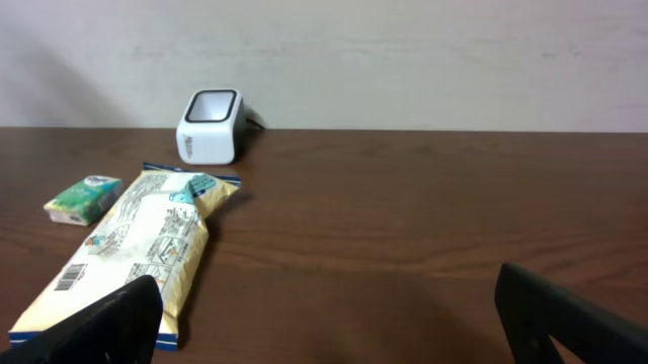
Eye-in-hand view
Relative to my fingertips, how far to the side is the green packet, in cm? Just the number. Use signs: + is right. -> -28.1
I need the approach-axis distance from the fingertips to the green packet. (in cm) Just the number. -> 26.5
